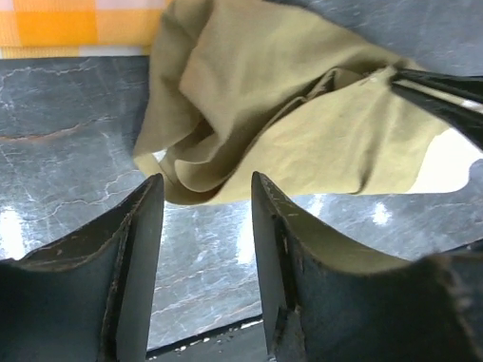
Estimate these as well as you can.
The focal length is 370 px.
How far do the arm's fingertips sit from the olive fabric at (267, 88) (mm)?
Answer:
50
